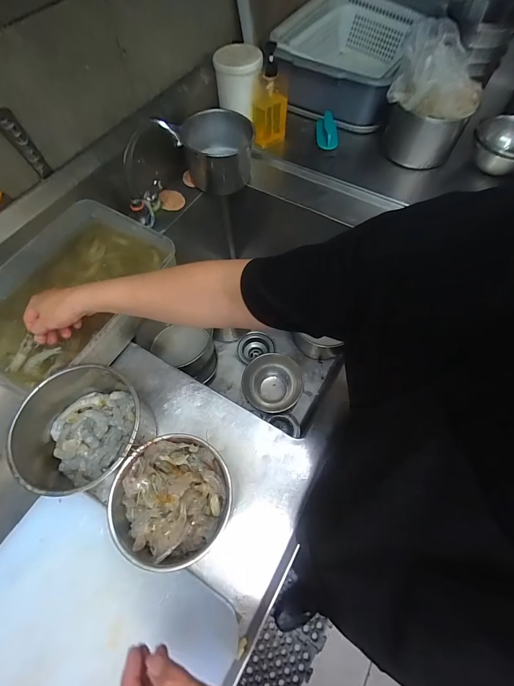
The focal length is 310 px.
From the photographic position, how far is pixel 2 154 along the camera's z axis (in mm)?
531

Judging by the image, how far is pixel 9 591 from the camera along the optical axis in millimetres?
421

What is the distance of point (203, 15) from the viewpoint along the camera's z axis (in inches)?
29.08

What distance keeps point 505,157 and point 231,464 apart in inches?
36.80

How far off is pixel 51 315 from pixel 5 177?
0.295 meters

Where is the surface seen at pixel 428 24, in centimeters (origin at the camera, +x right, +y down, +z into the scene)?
(36.3, -67.3, 66.7)

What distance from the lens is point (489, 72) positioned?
2.703ft

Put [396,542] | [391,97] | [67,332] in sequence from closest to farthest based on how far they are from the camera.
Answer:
1. [396,542]
2. [67,332]
3. [391,97]

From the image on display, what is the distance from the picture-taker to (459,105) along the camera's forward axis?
701 mm

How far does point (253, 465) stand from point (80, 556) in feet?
0.893

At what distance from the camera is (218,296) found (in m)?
0.405

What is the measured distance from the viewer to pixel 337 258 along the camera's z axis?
36.4 centimetres

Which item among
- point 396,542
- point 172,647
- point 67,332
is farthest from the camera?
point 67,332

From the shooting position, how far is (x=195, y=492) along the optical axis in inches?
16.14

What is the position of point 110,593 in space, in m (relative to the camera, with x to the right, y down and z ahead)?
(-0.196, 0.335, 0.422)

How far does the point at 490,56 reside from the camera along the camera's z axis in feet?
2.617

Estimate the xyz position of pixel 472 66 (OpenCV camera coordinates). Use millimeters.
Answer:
(550, -704, 804)

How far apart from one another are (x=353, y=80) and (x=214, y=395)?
0.838m

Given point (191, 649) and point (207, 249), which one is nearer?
point (191, 649)

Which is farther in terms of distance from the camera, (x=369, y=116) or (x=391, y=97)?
(x=369, y=116)

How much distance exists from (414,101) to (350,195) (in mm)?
221

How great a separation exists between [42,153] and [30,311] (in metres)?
0.315
